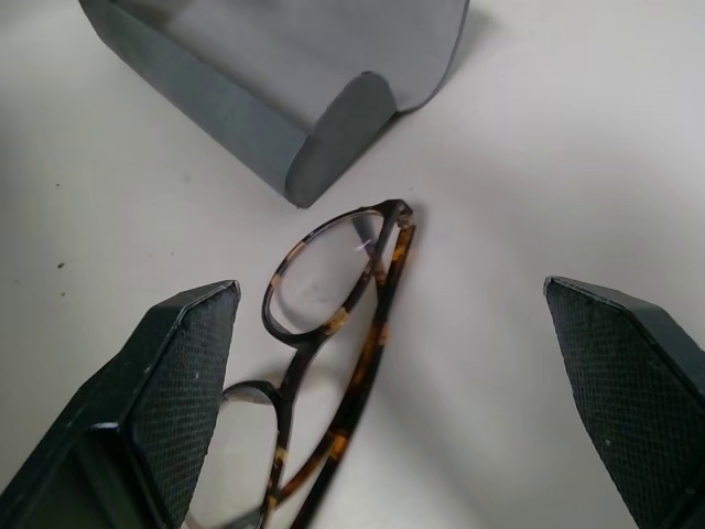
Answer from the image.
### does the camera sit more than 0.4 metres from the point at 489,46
No

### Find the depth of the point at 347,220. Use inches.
Approximately 6.8 inches.

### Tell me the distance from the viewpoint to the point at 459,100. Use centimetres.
Close to 19.0 centimetres.

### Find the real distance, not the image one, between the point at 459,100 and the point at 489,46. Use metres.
I'd say 0.035 metres.

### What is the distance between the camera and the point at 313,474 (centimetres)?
Somewhere near 12.9 centimetres.

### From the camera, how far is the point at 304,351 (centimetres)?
Its depth is about 14.6 centimetres.

